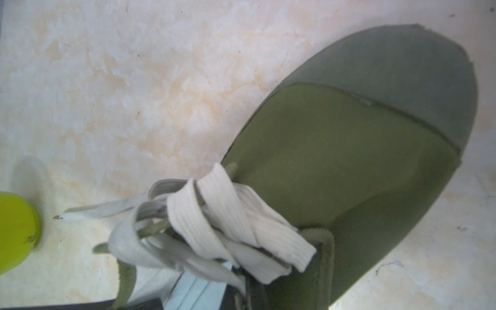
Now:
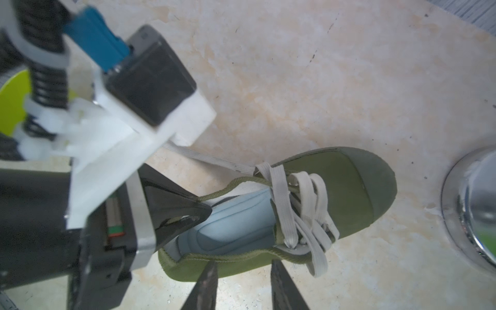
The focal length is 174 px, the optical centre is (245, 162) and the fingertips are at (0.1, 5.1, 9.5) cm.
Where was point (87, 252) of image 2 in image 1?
out of view
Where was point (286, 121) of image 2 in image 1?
[236, 91]
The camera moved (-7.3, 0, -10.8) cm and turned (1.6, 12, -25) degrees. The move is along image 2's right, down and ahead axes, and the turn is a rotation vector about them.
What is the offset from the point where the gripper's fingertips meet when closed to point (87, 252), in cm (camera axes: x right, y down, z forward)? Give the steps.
Same point in image 1: out of view, so can't triangulate
Estimated depth ≈ 8.4 cm
Right of the camera ≈ -7.7 cm
Down from the camera ≈ 4.1 cm
From the fingertips = (right, down, depth) - fingertips = (-7.7, 4.1, 8.4) - (0.1, 5.1, 9.5) = (-7.8, -1.0, -1.1) cm
Is that point where the fingertips would close? no
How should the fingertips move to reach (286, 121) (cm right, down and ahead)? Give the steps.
Same point in image 1: (236, 91)
Lens distortion: small
Corrected for the turn = (236, 91) rotated by (-1.6, -12, 25) degrees = (230, 91)
Shift in x = 230 - 286 = -56 px
Pixels from centre = 230 - 245 = -15 px
Depth = (focal length * move right - pixels from centre * move ahead) / shift = (174 * (-7.3) - (-15) * (-10.8)) / (-56) = (-1270.2 - 162) / (-56) = -1432.2 / (-56) = 25.6 cm
Right of the camera ≈ 6.0 cm
Down from the camera ≈ -5.6 cm
From the fingertips = (right, down, depth) - fingertips = (6.0, -5.6, 25.6) - (0.1, 5.1, 9.5) = (5.9, -10.7, 16.1) cm
Is that point where the fingertips would close? no
